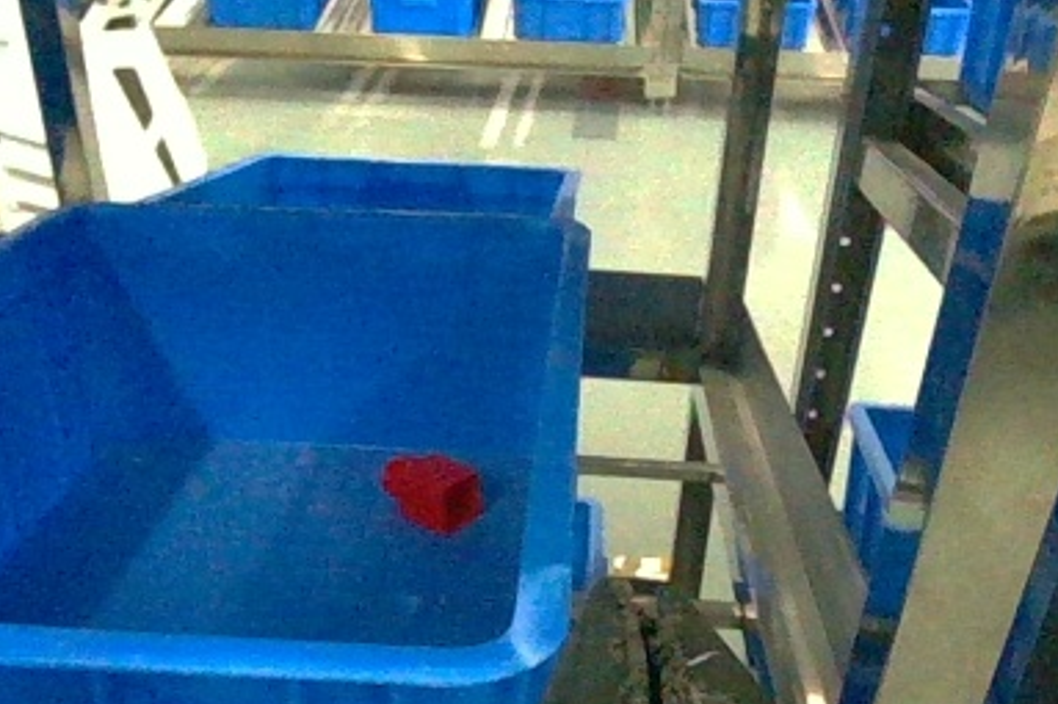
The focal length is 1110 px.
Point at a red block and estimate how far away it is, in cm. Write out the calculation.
Location: (429, 490)
Opposite edges: (388, 495), (484, 495)
Apparent span = 484 - 388 = 96 px
Physical span: about 5.8 cm
Distance = focal length * physical span / apparent span = 1110 * 5.8 / 96 = 67.1 cm
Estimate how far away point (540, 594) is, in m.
0.302
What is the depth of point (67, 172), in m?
1.076
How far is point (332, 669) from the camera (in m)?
0.271
